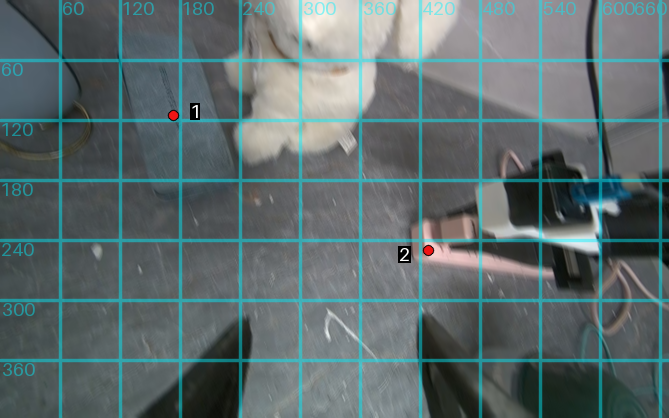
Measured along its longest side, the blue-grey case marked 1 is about 159 mm.
